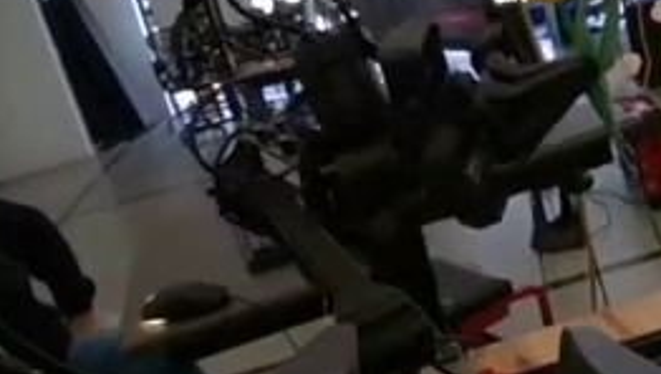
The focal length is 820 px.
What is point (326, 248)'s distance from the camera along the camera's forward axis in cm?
79.1

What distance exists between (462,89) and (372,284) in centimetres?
26.0

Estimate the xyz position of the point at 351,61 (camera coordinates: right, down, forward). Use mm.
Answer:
(17, -92, 609)

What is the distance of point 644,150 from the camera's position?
3498 millimetres

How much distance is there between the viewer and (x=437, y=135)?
21.15 inches

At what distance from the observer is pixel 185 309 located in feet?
3.647

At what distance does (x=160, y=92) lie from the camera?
576.4 cm

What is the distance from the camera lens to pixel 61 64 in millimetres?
5731

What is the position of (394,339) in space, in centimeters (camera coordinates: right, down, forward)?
(5.8, 13.6, 72.0)

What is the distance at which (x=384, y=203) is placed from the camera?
0.612m

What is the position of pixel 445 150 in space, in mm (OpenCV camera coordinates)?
(74, -23, 519)

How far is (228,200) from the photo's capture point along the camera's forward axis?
88.1 cm

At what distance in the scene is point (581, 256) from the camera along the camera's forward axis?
3160mm
